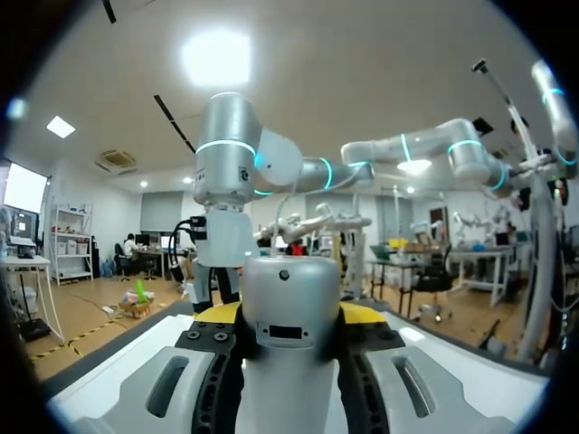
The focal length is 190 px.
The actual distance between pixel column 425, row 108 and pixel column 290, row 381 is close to 9.6 feet.
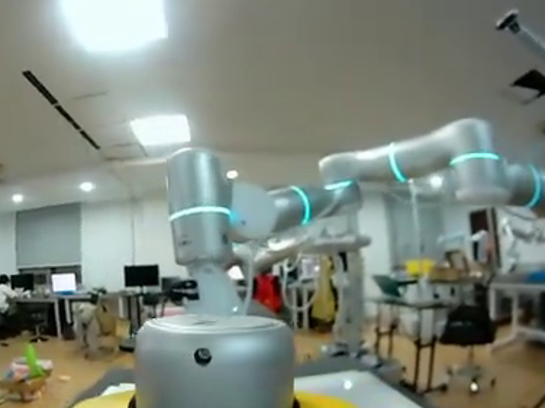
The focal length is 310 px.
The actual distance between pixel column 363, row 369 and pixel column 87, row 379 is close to 9.1 feet.
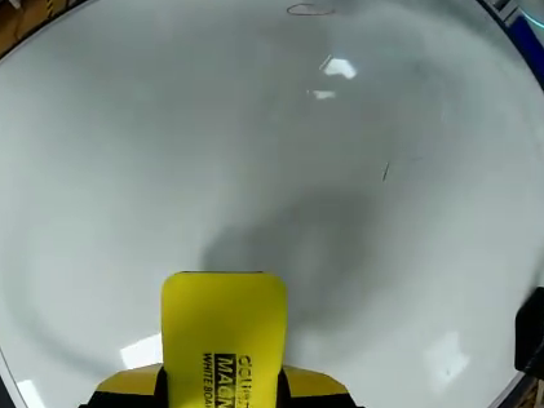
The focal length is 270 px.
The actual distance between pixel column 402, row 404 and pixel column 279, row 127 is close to 0.7 feet.
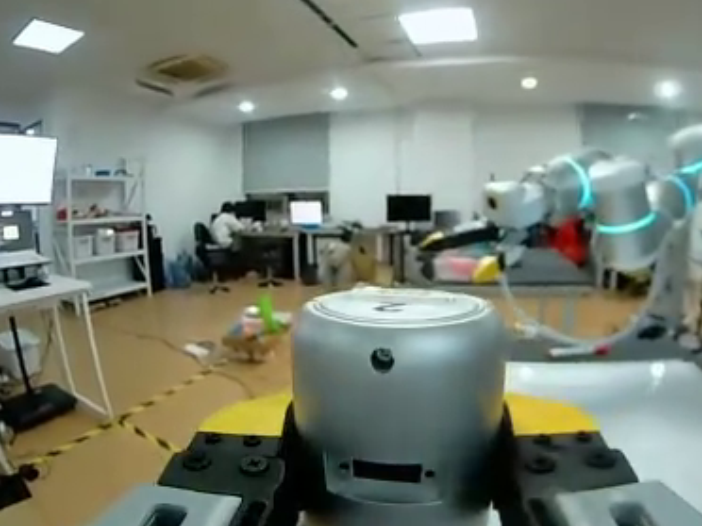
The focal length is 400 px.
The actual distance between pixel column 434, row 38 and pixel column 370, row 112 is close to 7.0 feet.
